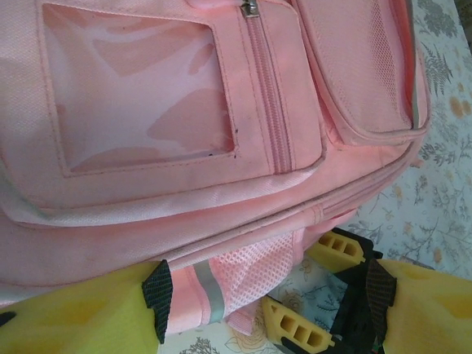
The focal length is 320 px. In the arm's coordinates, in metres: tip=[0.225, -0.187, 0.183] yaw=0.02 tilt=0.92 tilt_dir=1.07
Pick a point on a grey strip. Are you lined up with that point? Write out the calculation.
Grey strip: at (205, 276)
Spot straight below the gripper: (190, 271)
Offset right in the picture ≈ 0.020 m
Offset up in the picture ≈ -0.003 m
Picture right, in the arm's axes = (cos(yaw), sin(yaw)) = (cos(0.02), sin(0.02)) = (1.000, 0.020)
Picture up, in the arm's axes = (-sin(yaw), cos(yaw)) = (-0.020, 1.000)
Move = offset right × picture right + offset up × picture up = 0.020 × (1.000, 0.020) + (-0.003) × (-0.020, 1.000) = (0.020, -0.003) m
Target = tip + move = (0.225, -0.187) + (0.020, -0.003) = (0.245, -0.190) m
Distance to move = √(0.020² + (-0.003)²) = 0.02022 m
Lined up (within 0.02 m)? 0.02022 ≥ 0.02, so no
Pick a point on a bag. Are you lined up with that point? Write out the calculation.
Bag: at (204, 113)
Spot straight below the gripper: (190, 271)
Offset right in the picture ≈ -0.002 m
Offset up in the picture ≈ 0.075 m
Picture right, in the arm's axes = (cos(yaw), sin(yaw)) = (cos(0.02), sin(0.02)) = (1.000, 0.020)
Picture up, in the arm's axes = (-sin(yaw), cos(yaw)) = (-0.020, 1.000)
Move = offset right × picture right + offset up × picture up = -0.002 × (1.000, 0.020) + 0.075 × (-0.020, 1.000) = (-0.004, 0.075) m
Target = tip + move = (0.225, -0.187) + (-0.004, 0.075) = (0.221, -0.112) m
Distance to move = √((-0.004)² + 0.075²) = 0.075 m
Lined up (within 0.02 m)? 0.075 ≥ 0.02, so no
